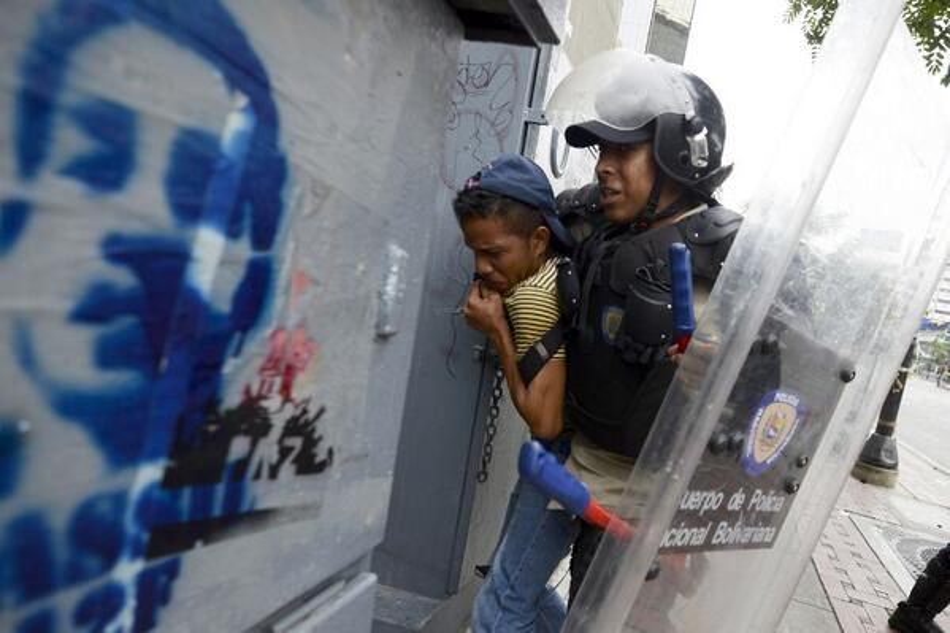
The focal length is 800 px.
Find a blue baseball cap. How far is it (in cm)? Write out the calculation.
Location: (522, 189)
Edge pixels: (490, 162), (573, 240)
Size in pixels = sqrt((573 - 490)^2 + (240 - 162)^2) = 114 px
Actual size ≈ 22.4 cm
Depth = focal length * actual size / size in pixels = 800 * 22.4 / 114 = 157.2 cm
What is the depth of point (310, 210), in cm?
92.4
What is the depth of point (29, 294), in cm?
71.8
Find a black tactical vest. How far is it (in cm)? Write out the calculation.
Location: (633, 324)
Edge pixels: (592, 438), (668, 226)
Size in pixels = sqrt((668 - 592)^2 + (438 - 226)^2) = 225 px
Actual size ≈ 40.5 cm
Depth = focal length * actual size / size in pixels = 800 * 40.5 / 225 = 144.0 cm
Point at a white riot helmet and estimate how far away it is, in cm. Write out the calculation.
Location: (646, 115)
Edge pixels: (565, 78), (731, 167)
Size in pixels = sqrt((731 - 565)^2 + (167 - 78)^2) = 188 px
Actual size ≈ 35.8 cm
Depth = focal length * actual size / size in pixels = 800 * 35.8 / 188 = 152.3 cm
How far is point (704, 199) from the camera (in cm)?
152.6
